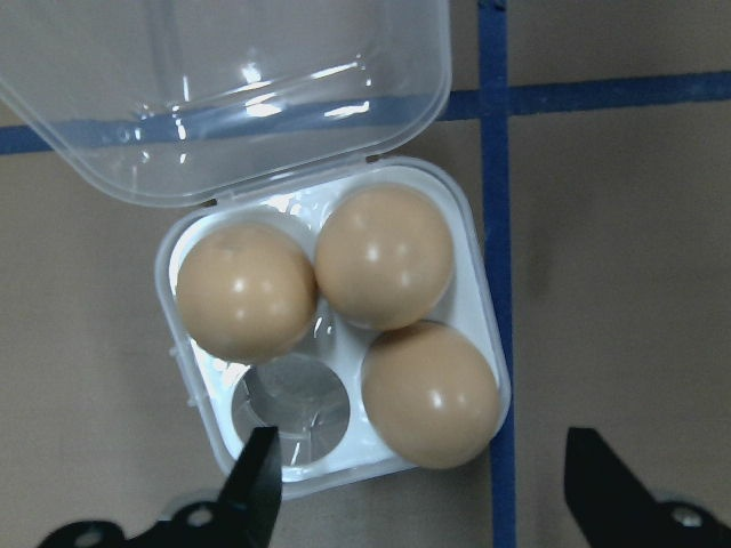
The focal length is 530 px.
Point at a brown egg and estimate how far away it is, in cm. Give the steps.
Pixel: (430, 391)
Edge pixels: (369, 416), (493, 376)
Size in the image = √((493 - 369)² + (416 - 376)²) = 130 px
Actual size ≈ 4.0 cm
Distance = focal length × actual size / size in the image = 530 × 4.0 / 130 = 16.3 cm
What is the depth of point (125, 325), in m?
0.206
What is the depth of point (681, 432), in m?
0.216
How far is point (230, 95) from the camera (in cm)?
18.7
